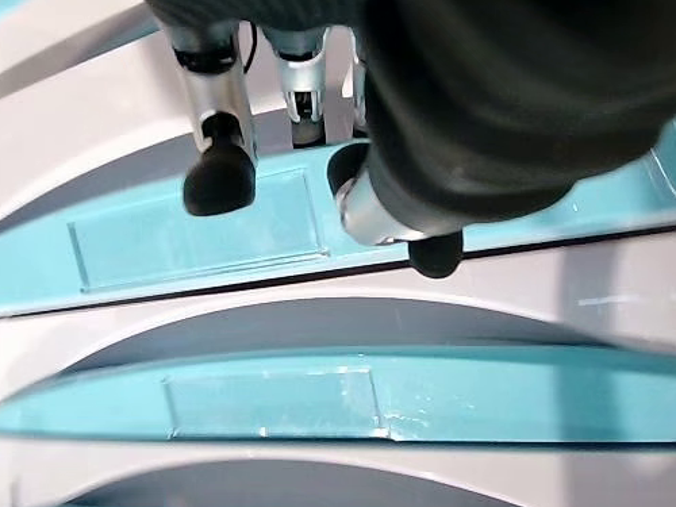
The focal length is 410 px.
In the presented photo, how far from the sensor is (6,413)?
7.71 inches

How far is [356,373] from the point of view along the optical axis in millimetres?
143

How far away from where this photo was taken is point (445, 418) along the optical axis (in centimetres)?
13.6

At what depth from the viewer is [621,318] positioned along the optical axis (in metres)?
0.13

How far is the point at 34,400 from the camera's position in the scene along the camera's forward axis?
0.19 meters

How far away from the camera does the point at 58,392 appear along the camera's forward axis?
0.18m

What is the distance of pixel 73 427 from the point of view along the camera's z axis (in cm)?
18.0

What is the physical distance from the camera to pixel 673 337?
0.421ft

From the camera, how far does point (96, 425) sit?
0.578 ft
